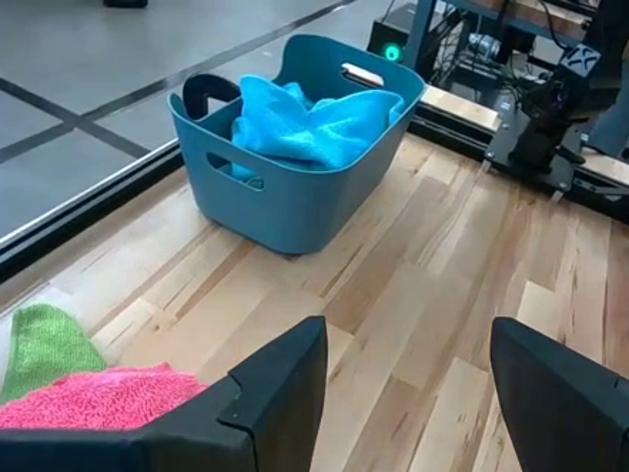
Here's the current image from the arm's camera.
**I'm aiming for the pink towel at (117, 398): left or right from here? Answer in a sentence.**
The side of the gripper that the pink towel at (117, 398) is on is the left.

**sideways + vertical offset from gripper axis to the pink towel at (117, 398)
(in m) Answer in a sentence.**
Aligning the claw with the pink towel at (117, 398) in the gripper frame takes 0.160 metres left and 0.113 metres down.

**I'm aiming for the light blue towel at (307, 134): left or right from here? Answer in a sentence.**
The side of the gripper that the light blue towel at (307, 134) is on is the left.

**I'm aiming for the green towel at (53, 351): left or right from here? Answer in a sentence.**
The side of the gripper that the green towel at (53, 351) is on is the left.

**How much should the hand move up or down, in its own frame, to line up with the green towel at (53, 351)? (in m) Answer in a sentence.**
The up/down move of the end effector in its own frame that lines it up with the green towel at (53, 351) is 0.120 metres down.

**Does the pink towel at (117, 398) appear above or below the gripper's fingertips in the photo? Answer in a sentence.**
The pink towel at (117, 398) appears below the gripper's fingertips in the photo.

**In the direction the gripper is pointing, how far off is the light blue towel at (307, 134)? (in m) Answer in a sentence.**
Depth-wise, along the approach, the light blue towel at (307, 134) lies in front of the fingers by 0.402 metres.

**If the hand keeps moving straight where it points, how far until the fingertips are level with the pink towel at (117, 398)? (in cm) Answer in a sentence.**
Projected onto the approach axis, the distance from the fingertips to the pink towel at (117, 398) comes to 12.9 centimetres.

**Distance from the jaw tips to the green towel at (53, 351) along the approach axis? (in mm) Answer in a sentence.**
The forward offset of the green towel at (53, 351) from the gripper's fingertips along the approach axis is 193 millimetres.

